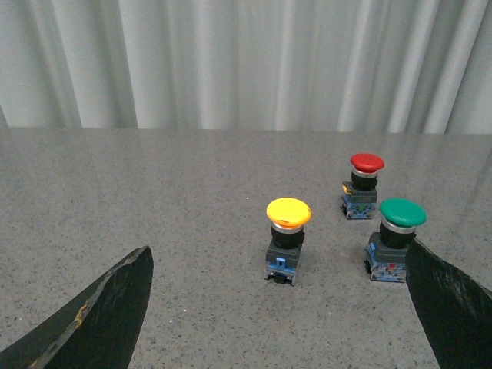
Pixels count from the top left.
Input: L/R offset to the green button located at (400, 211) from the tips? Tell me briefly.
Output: Maybe 4.8 inches right.
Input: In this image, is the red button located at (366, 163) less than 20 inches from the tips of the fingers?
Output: Yes
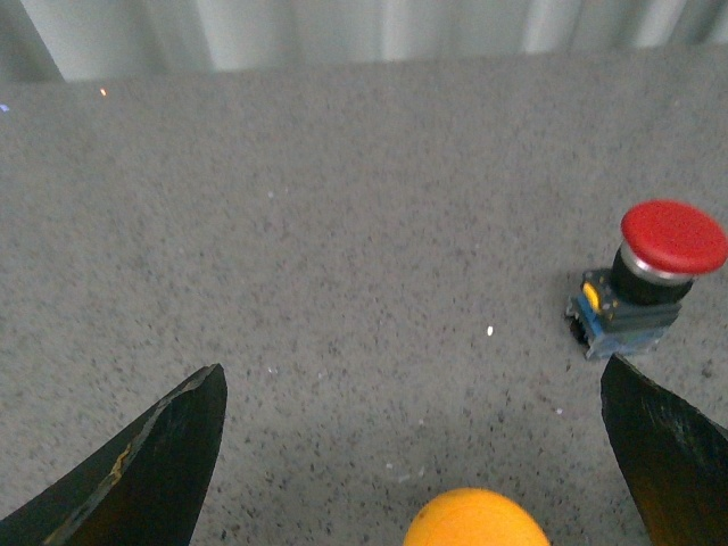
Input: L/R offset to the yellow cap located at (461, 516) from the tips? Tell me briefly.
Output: Maybe 0.6 inches right.
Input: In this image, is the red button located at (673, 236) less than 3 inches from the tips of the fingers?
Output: No
